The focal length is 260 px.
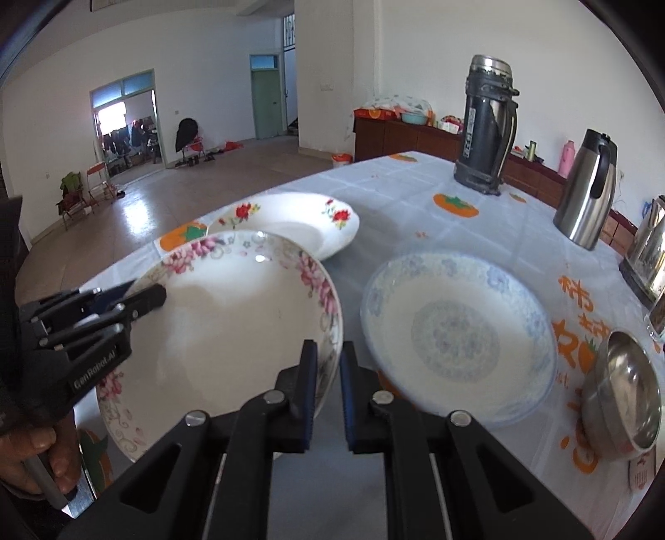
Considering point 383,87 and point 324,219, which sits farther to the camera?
point 383,87

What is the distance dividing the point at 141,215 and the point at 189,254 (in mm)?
3197

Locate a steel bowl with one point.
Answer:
[623,399]

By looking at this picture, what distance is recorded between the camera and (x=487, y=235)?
1.059 ft

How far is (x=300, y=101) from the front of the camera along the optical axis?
329.6cm

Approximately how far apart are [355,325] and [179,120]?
5520mm

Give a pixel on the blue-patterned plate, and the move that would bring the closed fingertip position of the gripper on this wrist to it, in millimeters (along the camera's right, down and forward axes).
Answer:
[453, 332], offset (107, 4, 64)

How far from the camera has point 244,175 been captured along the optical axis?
3102 millimetres

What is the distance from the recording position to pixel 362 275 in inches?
10.00

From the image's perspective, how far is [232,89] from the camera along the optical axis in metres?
3.986

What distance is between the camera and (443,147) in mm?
1861

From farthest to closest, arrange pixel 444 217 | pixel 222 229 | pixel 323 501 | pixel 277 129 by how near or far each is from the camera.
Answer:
pixel 277 129 > pixel 444 217 > pixel 222 229 > pixel 323 501

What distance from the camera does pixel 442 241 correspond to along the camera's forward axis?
0.305 meters

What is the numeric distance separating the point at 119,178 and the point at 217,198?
410.0cm

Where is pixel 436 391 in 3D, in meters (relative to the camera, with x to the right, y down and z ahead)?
(0.077, 0.074, 0.153)

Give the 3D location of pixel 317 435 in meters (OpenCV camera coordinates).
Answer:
(-0.005, 0.094, 0.140)

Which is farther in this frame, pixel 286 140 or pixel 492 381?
pixel 286 140

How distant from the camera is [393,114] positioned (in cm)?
211.2

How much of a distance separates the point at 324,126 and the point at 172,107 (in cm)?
313.7
